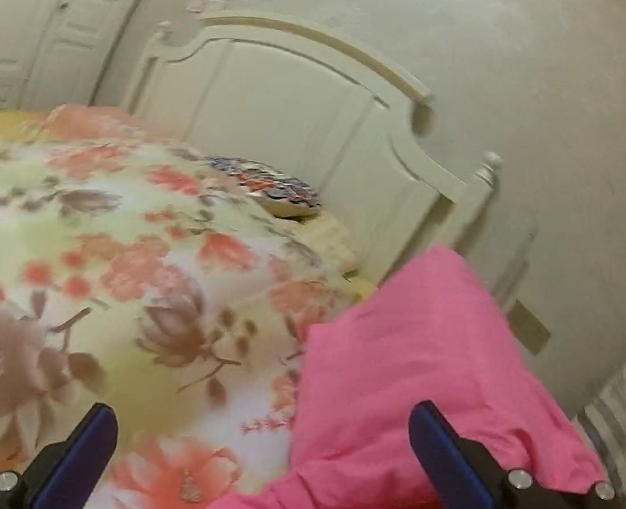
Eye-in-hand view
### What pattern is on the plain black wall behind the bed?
The wall isn't black; it's greyish-beige

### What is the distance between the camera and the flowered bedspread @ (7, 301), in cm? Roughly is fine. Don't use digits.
Thirteen centimetres.

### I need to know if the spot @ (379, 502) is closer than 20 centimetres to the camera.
Yes.

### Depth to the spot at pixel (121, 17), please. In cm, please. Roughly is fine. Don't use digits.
One hundred thirty-eight centimetres.

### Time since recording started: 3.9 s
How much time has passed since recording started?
3.9 s

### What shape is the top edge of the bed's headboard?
Curved, like an arch

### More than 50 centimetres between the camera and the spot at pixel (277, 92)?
Yes.

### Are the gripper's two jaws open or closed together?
The gripper's jaws are open, with a wide gap between them.

